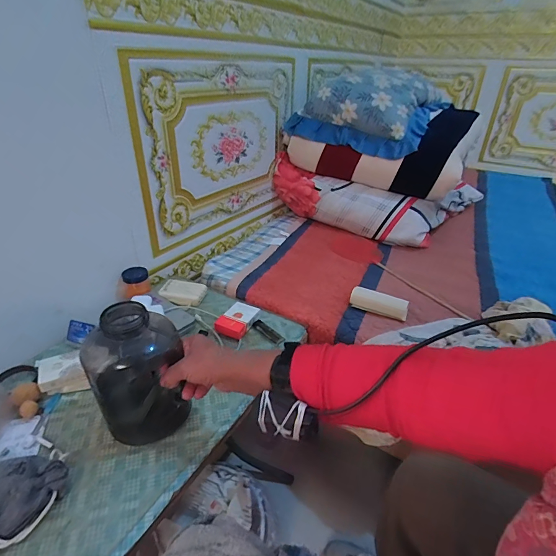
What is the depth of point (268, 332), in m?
0.726
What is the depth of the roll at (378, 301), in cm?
80.9
